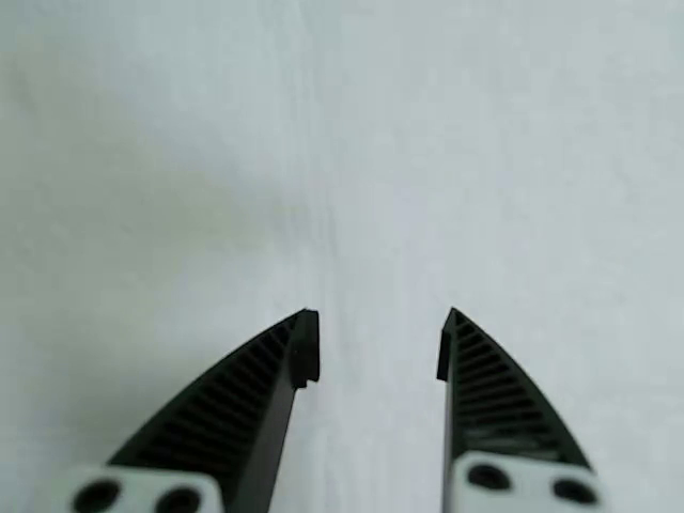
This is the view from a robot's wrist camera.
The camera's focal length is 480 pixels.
How big is the depth gap between point (x=28, y=299) and point (x=557, y=140)? In centimeters, please. ~2.9 cm
Depth to point (x=484, y=255), please. In centimeters, please. ~18.7 cm
depth of point (x=173, y=177)
In centimeters, please. ~19.4 cm
